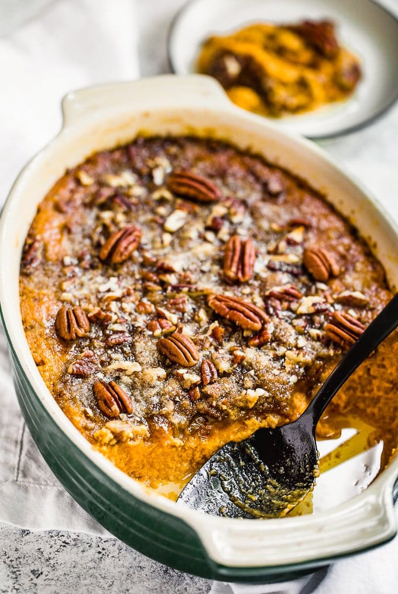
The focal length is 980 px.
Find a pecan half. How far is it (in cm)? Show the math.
Position in the image: (239, 311)
Edge pixels: (208, 298), (266, 323)
Apparent size = sqrt((266 - 208)^2 + (323 - 298)^2) = 63 px
Physical size: about 3.3 cm
Depth = focal length * physical size / apparent size = 980 * 3.3 / 63 = 51.3 cm
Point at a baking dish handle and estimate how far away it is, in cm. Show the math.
Position in the image: (143, 96)
Edge pixels: (62, 104), (221, 87)
Apparent size = sqrt((221 - 62)^2 + (104 - 87)^2) = 160 px
Physical size: about 9.1 cm
Depth = focal length * physical size / apparent size = 980 * 9.1 / 160 = 55.7 cm
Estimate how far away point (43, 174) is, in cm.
52.7
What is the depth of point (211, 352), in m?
0.494
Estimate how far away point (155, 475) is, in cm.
47.2
